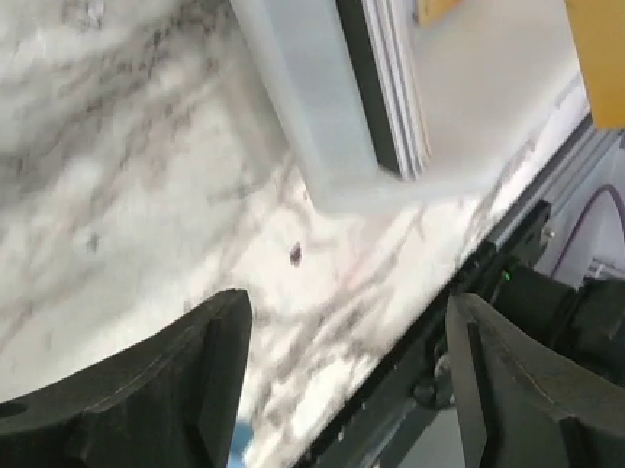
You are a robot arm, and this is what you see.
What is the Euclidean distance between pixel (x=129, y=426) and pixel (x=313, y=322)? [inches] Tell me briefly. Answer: Going straight from pixel (x=129, y=426) to pixel (x=313, y=322) covers 8.9 in.
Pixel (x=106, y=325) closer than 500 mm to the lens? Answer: Yep
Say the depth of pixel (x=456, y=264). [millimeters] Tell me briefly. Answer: The range from the camera to pixel (x=456, y=264) is 422 mm.
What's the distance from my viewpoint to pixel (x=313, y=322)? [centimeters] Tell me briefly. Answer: From the viewpoint of this photo, pixel (x=313, y=322) is 30.6 cm away.
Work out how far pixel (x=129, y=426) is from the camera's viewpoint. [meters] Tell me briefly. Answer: Pixel (x=129, y=426) is at a depth of 0.081 m.
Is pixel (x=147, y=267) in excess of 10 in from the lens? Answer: Nope
